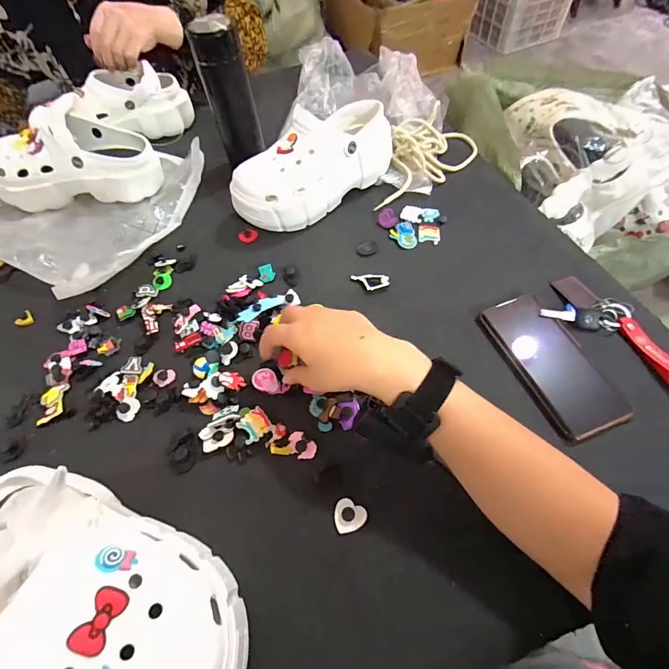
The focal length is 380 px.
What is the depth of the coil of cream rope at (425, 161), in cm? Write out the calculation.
Edge pixels: (374, 209), (478, 154)
Physical size across the view ≈ 17.9 cm
Size in the image = √((478 − 374)² + (209 − 154)²) = 118 px
Distance = focal length × physical size / size in the image = 380 × 17.9 / 118 = 57.6 cm
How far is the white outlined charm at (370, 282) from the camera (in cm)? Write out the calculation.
Edge pixels: (350, 280), (389, 280)
Physical size across the view ≈ 4.9 cm
Size in the image = 389 − 350 = 39 px
Distance = focal length × physical size / size in the image = 380 × 4.9 / 39 = 47.7 cm
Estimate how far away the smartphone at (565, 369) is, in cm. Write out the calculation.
Edge pixels: (505, 302), (603, 431)
Physical size across the view ≈ 17.2 cm
Size in the image = √((603 − 505)² + (431 − 302)²) = 162 px
Distance = focal length × physical size / size in the image = 380 × 17.2 / 162 = 40.3 cm
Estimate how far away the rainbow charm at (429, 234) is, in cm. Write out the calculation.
Edge pixels: (417, 234), (440, 234)
Physical size across the view ≈ 3.1 cm
Size in the image = 440 − 417 = 23 px
Distance = focal length × physical size / size in the image = 380 × 3.1 / 23 = 51.2 cm
